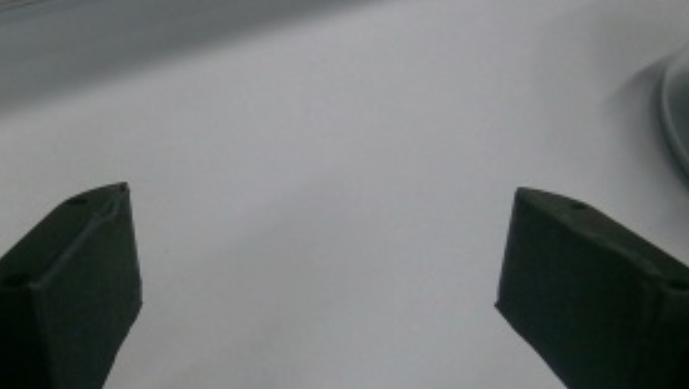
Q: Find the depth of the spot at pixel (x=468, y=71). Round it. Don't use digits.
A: Eleven inches
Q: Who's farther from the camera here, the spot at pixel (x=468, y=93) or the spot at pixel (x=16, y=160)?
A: The spot at pixel (x=468, y=93)
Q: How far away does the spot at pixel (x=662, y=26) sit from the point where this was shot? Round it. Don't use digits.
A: Fourteen inches
